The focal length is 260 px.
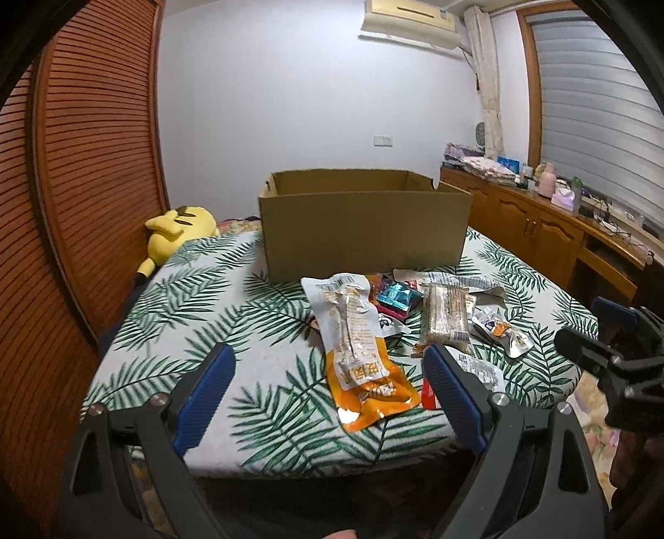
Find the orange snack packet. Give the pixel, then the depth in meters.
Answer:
(361, 357), 0.204 meters

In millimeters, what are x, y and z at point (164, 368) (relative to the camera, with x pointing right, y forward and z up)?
(-170, 209, -96)

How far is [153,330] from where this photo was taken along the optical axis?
0.844ft

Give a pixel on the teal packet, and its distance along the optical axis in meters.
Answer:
[397,295], 0.269 meters

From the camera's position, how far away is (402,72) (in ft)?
5.329

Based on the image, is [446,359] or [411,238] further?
[411,238]

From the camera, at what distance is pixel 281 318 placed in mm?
288

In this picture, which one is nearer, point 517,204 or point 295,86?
point 517,204

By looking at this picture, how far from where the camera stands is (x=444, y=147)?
6.659ft

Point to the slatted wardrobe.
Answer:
(96, 174)

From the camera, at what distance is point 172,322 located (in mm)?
274

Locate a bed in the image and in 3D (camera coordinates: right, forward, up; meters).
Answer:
(199,299), at (-0.180, 0.318, -0.033)

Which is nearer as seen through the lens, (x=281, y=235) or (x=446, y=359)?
(x=446, y=359)

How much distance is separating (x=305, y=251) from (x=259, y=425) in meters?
0.222

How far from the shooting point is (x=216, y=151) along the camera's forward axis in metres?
1.760

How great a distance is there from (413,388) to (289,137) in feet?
6.781

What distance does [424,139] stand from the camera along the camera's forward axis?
1976 mm

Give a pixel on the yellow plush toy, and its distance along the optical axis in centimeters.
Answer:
(179, 228), 86.8 centimeters

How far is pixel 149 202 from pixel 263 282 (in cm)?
92.5

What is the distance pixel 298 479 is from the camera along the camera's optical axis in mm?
162

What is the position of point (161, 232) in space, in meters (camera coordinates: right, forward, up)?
(-0.662, 0.830, 0.168)

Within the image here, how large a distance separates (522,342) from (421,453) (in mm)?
169
